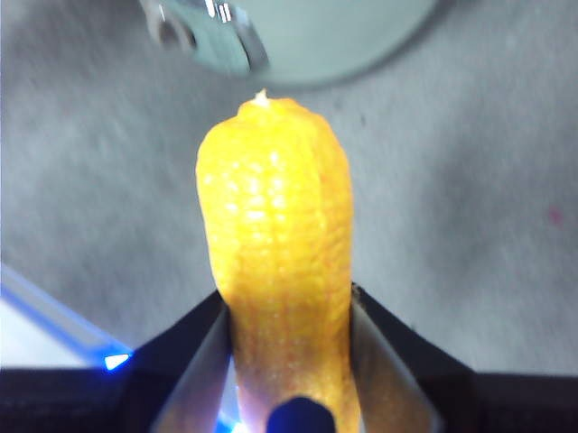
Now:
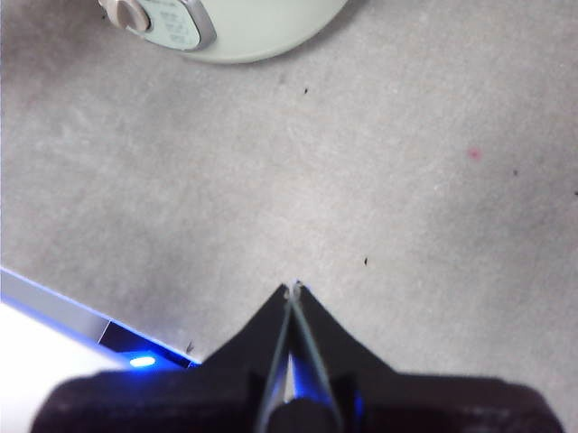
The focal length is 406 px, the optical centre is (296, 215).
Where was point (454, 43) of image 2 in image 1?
[546, 77]
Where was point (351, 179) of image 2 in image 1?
[405, 229]
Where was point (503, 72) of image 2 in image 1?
out of view
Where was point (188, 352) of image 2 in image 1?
hidden
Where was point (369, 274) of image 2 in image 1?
hidden
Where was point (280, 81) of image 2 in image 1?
[335, 105]
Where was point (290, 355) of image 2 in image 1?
on the gripper
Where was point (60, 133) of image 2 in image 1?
[98, 145]
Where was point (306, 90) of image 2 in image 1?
[364, 120]
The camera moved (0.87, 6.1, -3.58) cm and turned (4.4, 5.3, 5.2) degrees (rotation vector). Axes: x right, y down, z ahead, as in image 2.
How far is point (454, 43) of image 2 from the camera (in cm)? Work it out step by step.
Same point in image 1: (546, 77)
Lens distortion: small
Without the rotation = (546, 77) rotated by (-4.4, -5.3, -5.2) degrees = (481, 98)
Parallax in y = 98 - 43 = 55 px
Pixels from centre = 98 - 215 = -117 px
Depth = (focal length * move down - pixels from centre * move ahead) / parallax = (406 * 6.1 - (-117) * (-3.58)) / 55 = (2476.6 - 418.86) / 55 = 2057.74 / 55 = 37.4 cm
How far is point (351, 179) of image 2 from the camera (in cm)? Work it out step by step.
Same point in image 1: (405, 229)
Lens distortion: small
Without the rotation = (405, 229) rotated by (-4.4, -5.3, -5.2) degrees = (368, 252)
Parallax in y = 252 - 179 = 73 px
Pixels from centre = 252 - 215 = 37 px
Depth = (focal length * move down - pixels from centre * move ahead) / parallax = (406 * 6.1 - 37 * (-3.58)) / 73 = (2476.6 - (-132.46)) / 73 = 2609.06 / 73 = 35.7 cm
